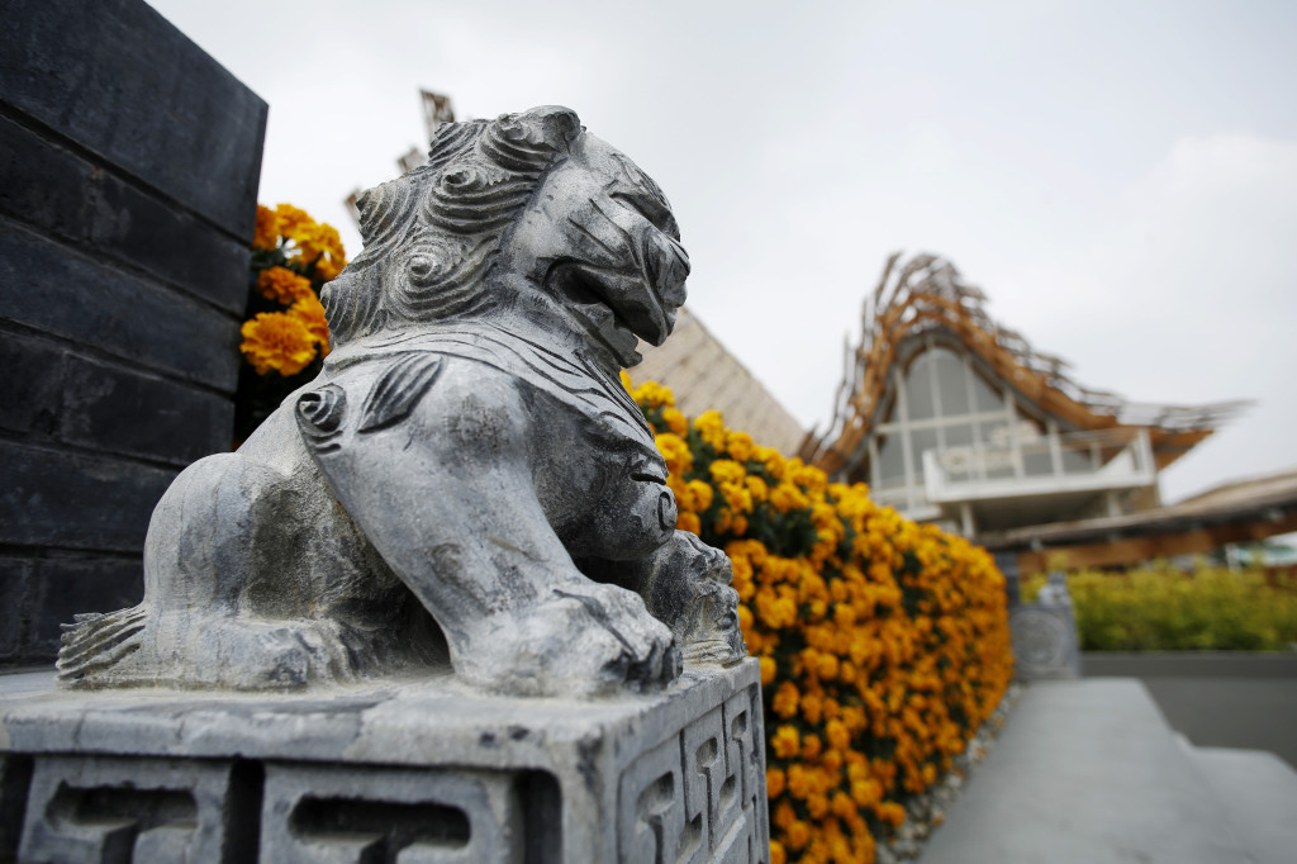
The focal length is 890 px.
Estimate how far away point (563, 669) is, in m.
0.47
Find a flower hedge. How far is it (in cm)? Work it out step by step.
Location: (841, 631)
Edges: (657, 385), (918, 791)
Apparent span = √((918 - 657)² + (791 - 385)²) = 483 px
True span ≈ 68.3 cm
Depth = focal length · true span / apparent span = 890 · 68.3 / 483 = 125.9 cm
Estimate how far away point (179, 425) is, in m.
0.91
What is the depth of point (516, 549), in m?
0.51
